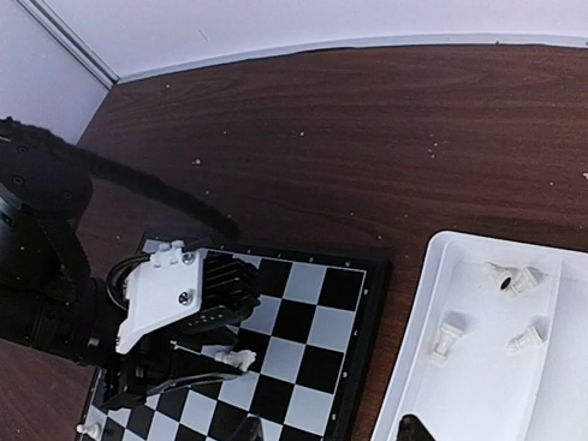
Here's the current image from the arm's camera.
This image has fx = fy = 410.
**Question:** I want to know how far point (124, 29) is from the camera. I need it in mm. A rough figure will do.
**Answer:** 615

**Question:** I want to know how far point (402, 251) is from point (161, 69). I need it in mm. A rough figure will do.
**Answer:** 556

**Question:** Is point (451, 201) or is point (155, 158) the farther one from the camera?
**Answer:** point (155, 158)

